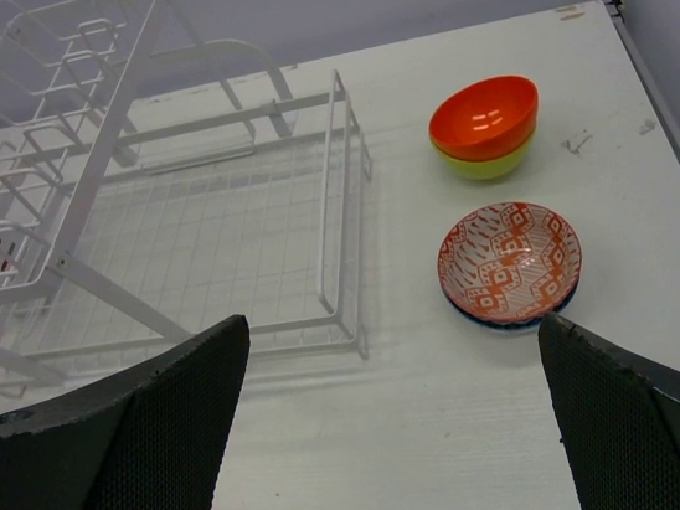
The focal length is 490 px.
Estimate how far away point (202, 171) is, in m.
0.641
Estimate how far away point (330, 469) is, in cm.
41.2
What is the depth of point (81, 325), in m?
0.550
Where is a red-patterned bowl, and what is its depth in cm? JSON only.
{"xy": [510, 257], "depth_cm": 45.2}
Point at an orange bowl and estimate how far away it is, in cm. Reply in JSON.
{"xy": [485, 120], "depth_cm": 52.5}
